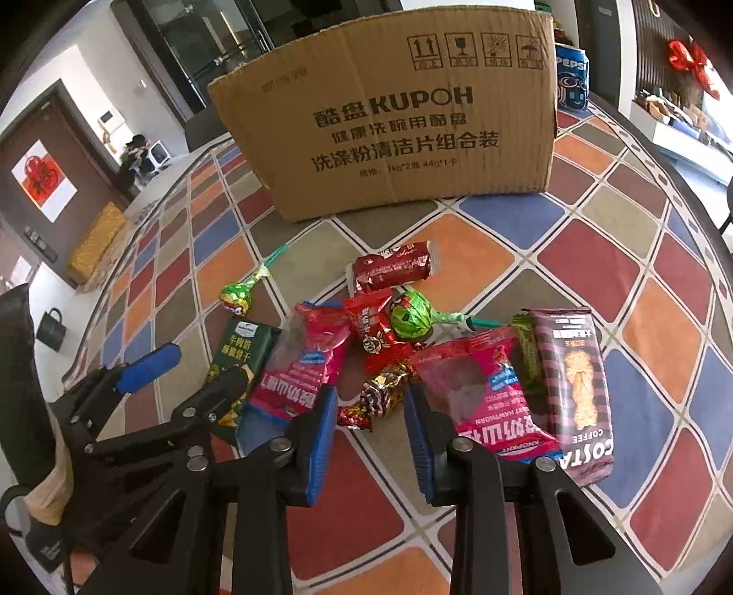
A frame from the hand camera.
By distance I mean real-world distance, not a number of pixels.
The distance separating point (154, 464) and point (603, 413) is roughly one hundred ninety-eight millimetres.
The estimated depth of point (150, 242) from the camera is three hundred eighty-one millimetres.
In the comparison between point (410, 353) and point (521, 479), the closer to the camera is point (521, 479).
Point (150, 242) and point (410, 353) are five hundred two millimetres apart.
Measured from the camera, point (406, 158) is one hundred seventy-four millimetres away.
The scene depth at point (154, 464) is seventy-six millimetres.
